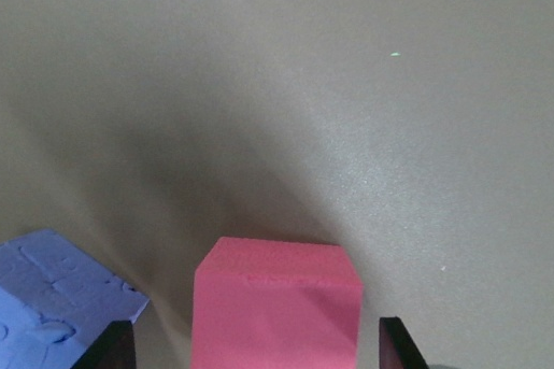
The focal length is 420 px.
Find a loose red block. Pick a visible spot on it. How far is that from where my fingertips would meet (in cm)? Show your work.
Where the fingertips would meet: pixel (257, 324), depth ≈ 16.4 cm
Loose red block: pixel (272, 343), depth ≈ 14.7 cm
Ahead = object depth - fingertip depth = 14.7 - 16.4 = -1.7 cm
Right of the fingertips ≈ 0.6 cm
Down from the fingertips ≈ 0.1 cm
Straight-line distance = √(ahead² + right² + down²) = √((-1.7)² + 0.6² + 0.1²) = 1.8 cm
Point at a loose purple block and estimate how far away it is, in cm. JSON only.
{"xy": [15, 322], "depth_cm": 14.9}
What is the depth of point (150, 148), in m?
0.199
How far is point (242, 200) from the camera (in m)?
0.201
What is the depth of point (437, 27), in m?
0.197
